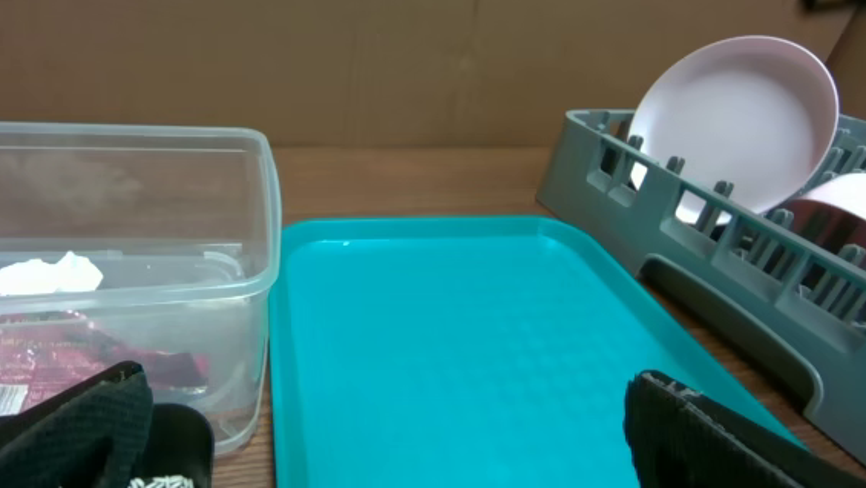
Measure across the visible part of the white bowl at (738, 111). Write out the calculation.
True size ≈ 16.4 cm
Opposite edges: (665, 73), (824, 153)
Size in the image = √((824 − 665)² + (153 − 73)²) = 178 px
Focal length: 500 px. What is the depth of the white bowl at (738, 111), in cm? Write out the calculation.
Distance = focal length × true size / size in the image = 500 × 16.4 / 178 = 46.1 cm
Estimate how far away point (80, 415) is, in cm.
7.4
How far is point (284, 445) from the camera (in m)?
0.256
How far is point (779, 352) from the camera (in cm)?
34.9
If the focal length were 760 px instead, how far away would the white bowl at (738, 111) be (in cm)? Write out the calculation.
Distance = focal length × true size / size in the image = 760 × 16.4 / 178 = 70.0 cm
